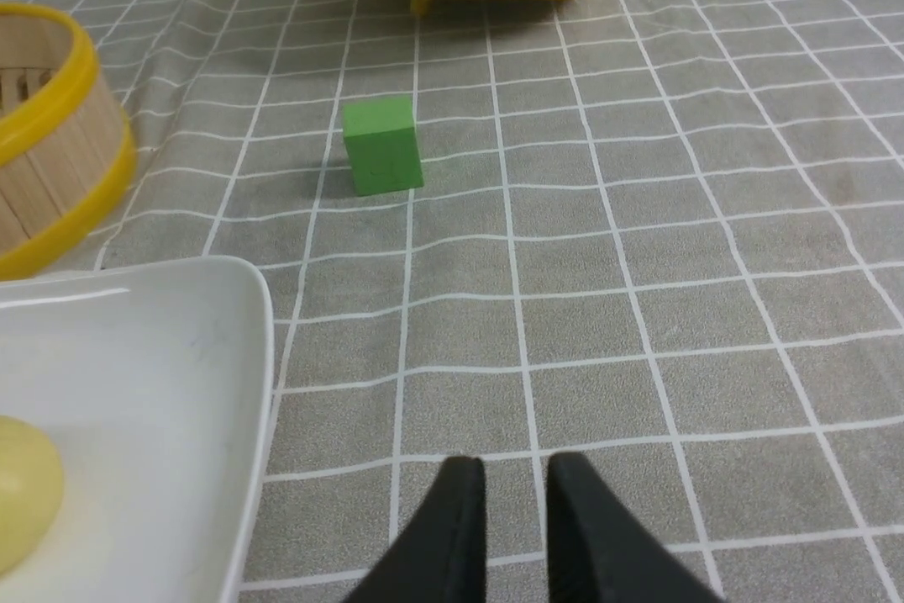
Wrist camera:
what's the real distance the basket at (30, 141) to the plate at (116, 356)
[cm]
Around 12.1 cm.
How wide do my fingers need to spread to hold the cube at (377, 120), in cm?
Around 3.5 cm.
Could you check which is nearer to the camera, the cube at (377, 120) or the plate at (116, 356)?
The plate.
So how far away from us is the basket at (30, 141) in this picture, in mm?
Around 351 mm.
